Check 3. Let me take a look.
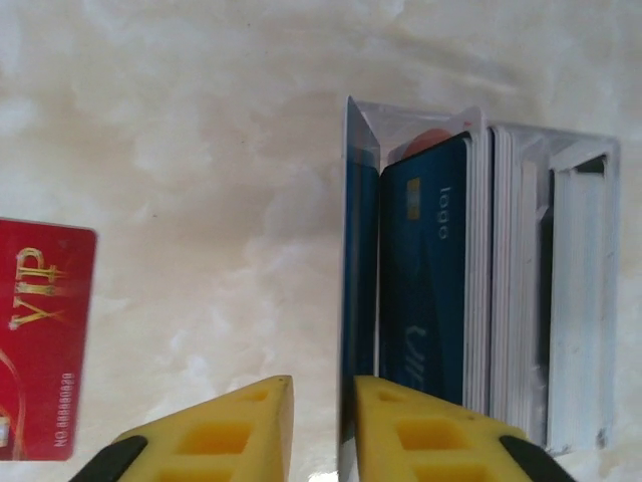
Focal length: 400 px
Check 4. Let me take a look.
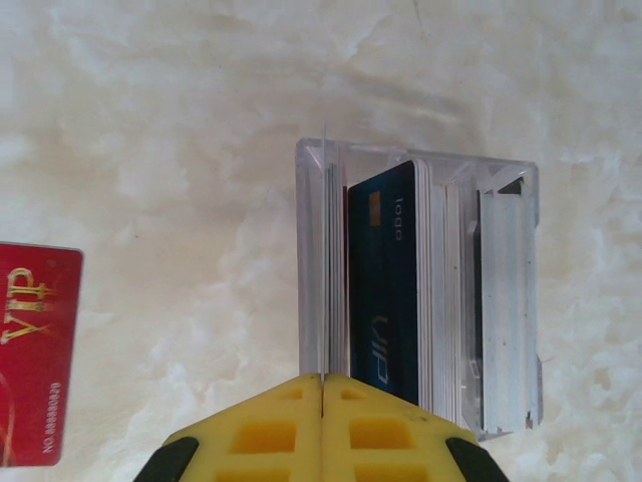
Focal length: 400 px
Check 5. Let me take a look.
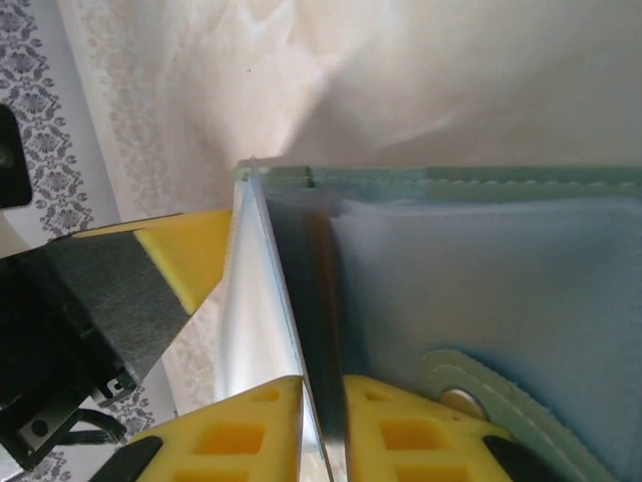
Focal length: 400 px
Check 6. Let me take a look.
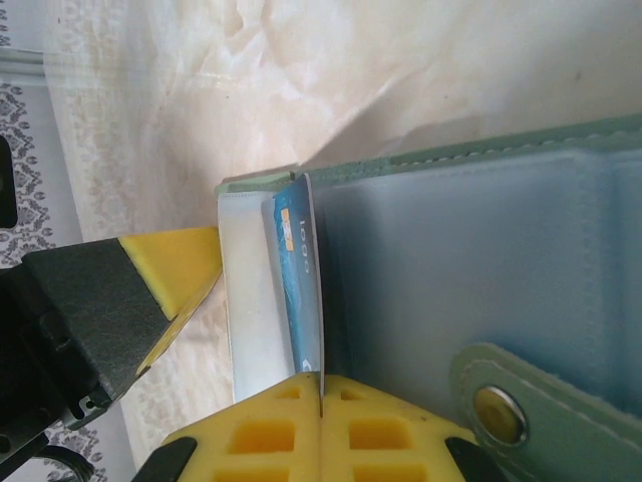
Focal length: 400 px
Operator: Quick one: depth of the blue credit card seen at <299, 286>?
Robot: 10.9 centimetres
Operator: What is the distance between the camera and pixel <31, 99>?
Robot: 64.6 centimetres
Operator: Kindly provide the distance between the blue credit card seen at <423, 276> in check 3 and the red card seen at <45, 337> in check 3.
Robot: 13.5 centimetres
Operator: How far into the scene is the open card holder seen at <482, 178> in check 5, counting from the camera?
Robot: 6.6 centimetres
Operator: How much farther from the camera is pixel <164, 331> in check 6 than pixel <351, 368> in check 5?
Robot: 3.7 centimetres
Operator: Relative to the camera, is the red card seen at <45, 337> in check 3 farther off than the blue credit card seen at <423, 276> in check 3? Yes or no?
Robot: yes
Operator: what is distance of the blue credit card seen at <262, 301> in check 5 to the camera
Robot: 14.3 centimetres
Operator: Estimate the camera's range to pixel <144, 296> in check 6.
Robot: 14.3 centimetres
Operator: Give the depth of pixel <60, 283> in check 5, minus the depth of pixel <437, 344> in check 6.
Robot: 5.5 centimetres
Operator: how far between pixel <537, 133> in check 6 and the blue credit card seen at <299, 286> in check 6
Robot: 6.8 centimetres
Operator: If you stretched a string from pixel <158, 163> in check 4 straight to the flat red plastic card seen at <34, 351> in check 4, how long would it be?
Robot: 8.9 centimetres
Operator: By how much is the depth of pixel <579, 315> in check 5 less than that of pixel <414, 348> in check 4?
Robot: 5.7 centimetres
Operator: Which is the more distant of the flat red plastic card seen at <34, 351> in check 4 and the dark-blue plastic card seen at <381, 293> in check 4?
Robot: the flat red plastic card
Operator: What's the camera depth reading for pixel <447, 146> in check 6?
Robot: 7.9 centimetres
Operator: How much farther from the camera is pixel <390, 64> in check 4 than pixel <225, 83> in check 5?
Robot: 4.5 centimetres
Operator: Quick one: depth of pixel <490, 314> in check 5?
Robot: 6.6 centimetres
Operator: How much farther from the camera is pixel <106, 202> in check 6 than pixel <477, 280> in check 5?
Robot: 31.9 centimetres
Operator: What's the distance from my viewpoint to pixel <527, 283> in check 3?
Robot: 10.0 centimetres
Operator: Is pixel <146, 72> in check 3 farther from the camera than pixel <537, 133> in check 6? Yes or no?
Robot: yes
